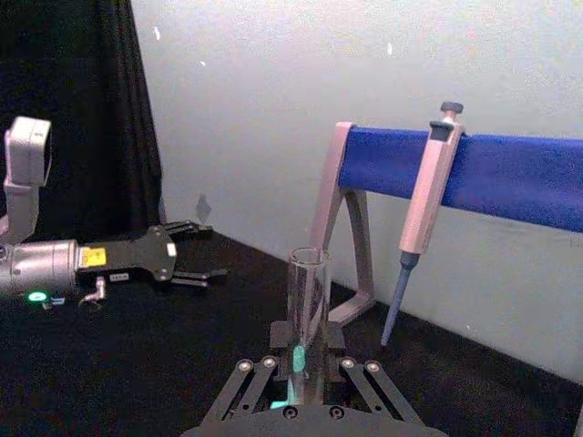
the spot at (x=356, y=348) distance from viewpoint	17.8 in
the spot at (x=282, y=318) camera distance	20.5 in
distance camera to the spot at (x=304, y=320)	5.4 in
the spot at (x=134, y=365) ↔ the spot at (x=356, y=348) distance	10.6 in
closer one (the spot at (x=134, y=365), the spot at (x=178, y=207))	the spot at (x=134, y=365)
